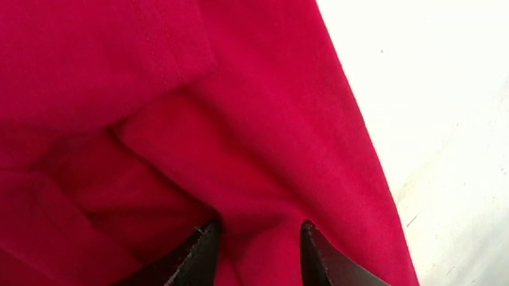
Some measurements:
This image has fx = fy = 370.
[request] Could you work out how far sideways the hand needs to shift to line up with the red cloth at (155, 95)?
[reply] left: 3.1 centimetres
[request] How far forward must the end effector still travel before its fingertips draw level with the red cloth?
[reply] 2.0 centimetres
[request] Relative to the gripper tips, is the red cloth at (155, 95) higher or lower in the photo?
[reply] higher
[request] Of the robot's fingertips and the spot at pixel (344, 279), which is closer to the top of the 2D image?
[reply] the robot's fingertips
